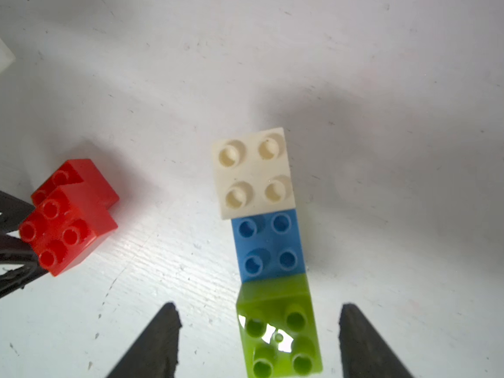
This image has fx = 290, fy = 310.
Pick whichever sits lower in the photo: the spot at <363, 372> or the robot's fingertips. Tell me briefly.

In the photo, the spot at <363, 372> appears lower than the robot's fingertips.

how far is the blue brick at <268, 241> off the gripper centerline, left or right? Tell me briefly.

Something like 7 mm right.

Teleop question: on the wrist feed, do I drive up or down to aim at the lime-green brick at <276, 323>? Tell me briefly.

Camera frame says down.

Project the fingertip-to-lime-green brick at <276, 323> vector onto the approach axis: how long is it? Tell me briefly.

15 mm from the fingertips.

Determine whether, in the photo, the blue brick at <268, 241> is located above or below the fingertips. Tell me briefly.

In the photo, the blue brick at <268, 241> is above the fingertips.

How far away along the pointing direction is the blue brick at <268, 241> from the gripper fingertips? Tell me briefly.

Around 44 mm forward.

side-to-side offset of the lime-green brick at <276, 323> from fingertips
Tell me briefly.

It's 9 mm right.

